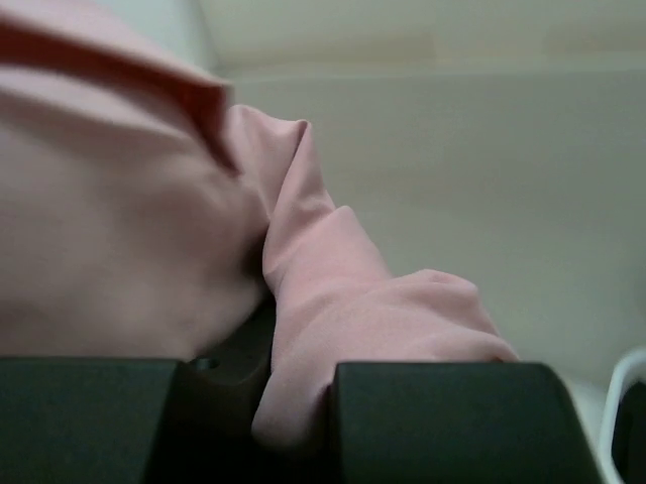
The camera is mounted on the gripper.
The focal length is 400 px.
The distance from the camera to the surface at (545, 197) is 54.6 cm.
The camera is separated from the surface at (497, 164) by 55.7 cm.
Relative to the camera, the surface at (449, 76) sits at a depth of 52.2 cm.
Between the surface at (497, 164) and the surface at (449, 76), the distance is 14.0 cm.
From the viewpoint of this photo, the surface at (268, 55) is 71.9 cm away.
